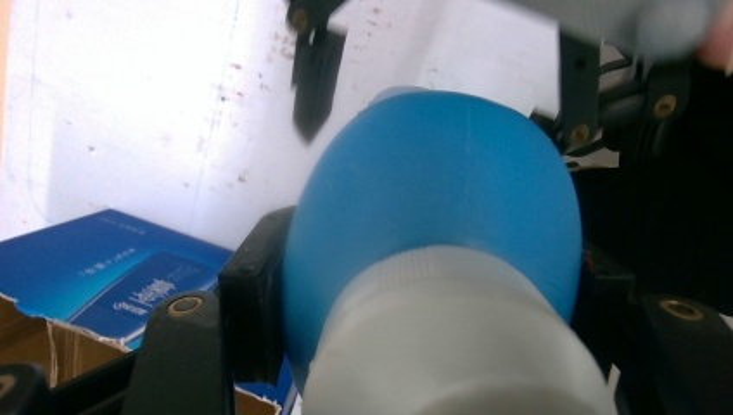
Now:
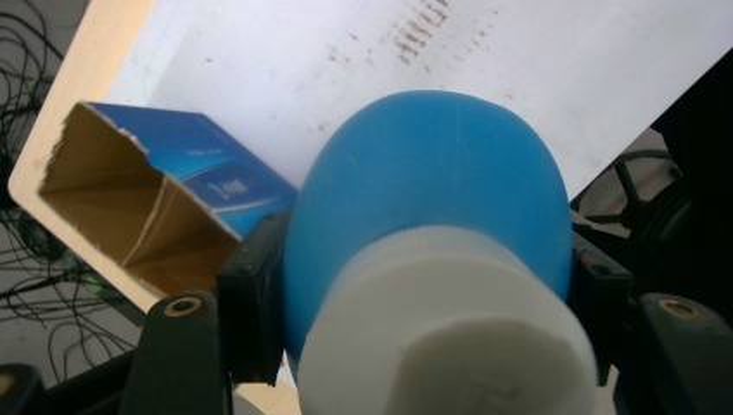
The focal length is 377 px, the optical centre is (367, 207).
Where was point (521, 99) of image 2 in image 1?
[446, 68]
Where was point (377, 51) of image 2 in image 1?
[268, 72]
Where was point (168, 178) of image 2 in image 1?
[52, 324]
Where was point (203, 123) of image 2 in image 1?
[109, 221]
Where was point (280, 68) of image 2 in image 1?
[171, 129]
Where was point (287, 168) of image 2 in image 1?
[223, 235]
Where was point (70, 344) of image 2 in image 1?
out of view
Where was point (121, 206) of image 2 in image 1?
[39, 355]
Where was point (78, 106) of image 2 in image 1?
out of view
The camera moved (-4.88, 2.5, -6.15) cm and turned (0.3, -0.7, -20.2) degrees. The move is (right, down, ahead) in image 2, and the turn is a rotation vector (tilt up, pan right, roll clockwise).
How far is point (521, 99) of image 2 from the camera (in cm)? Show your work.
Same point in image 1: (446, 68)
Lens distortion: small
Without the rotation = (446, 68) rotated by (-0.3, 0.7, 20.2) degrees = (494, 106)
Shift in x = 494 - 521 = -27 px
Pixels from centre = 494 - 367 = 127 px
Depth = (focal length × move right - pixels from centre × move ahead) / shift = (377 × (-4.88) - 127 × (-6.15)) / (-27) = (-1839.76 - (-781.05)) / (-27) = -1058.71 / (-27) = 39.2 cm
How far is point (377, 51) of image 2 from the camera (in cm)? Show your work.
Same point in image 1: (268, 72)
Lens distortion: small
Without the rotation = (268, 72) rotated by (-0.3, 0.7, 20.2) degrees = (325, 50)
Shift in x = 325 - 377 = -52 px
Pixels from centre = 325 - 367 = -42 px
Depth = (focal length × move right - pixels from centre × move ahead) / shift = (377 × (-4.88) - (-42) × (-6.15)) / (-52) = (-1839.76 - 258.3) / (-52) = -2098.06 / (-52) = 40.3 cm
